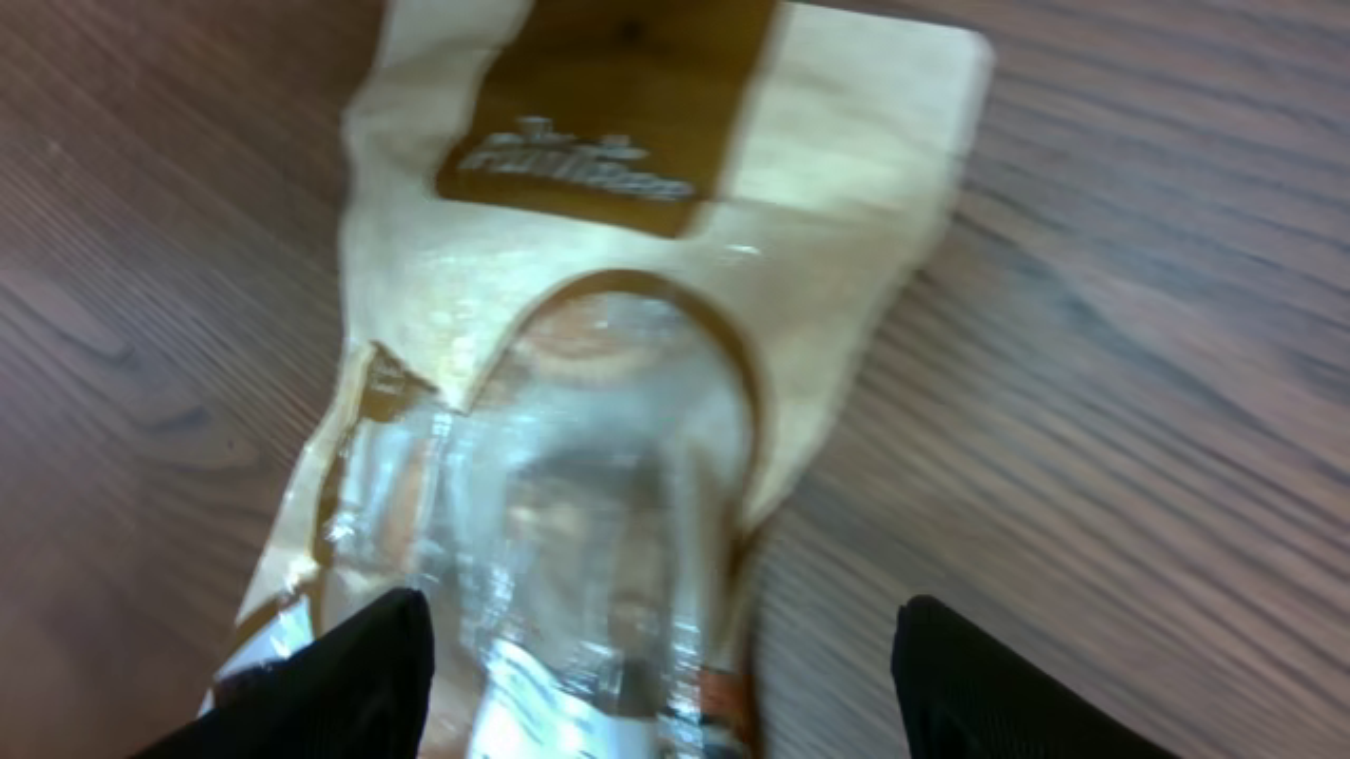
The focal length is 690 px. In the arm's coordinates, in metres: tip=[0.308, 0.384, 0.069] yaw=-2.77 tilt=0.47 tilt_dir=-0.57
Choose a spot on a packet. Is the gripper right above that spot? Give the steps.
Packet: at (654, 171)
Where the gripper would land: (755, 510)
Offset right in the picture ~ -0.021 m
Offset up in the picture ~ 0.077 m
Picture right, in the arm's axes = (cos(yaw), sin(yaw)) = (cos(-2.77), sin(-2.77)) = (-0.932, -0.363)
Picture up, in the arm's axes = (-sin(yaw), cos(yaw)) = (0.363, -0.932)
Move = offset right * picture right + offset up * picture up = -0.021 * (-0.932, -0.363) + 0.077 * (0.363, -0.932) = (0.048, -0.064) m
Target = tip + move = (0.308, 0.384) + (0.048, -0.064) = (0.356, 0.320) m
Length of the move = sqrt(0.048**2 + (-0.064)**2) = 0.080 m
Lined up (within 0.02 m)? 0.080 >= 0.02, so no
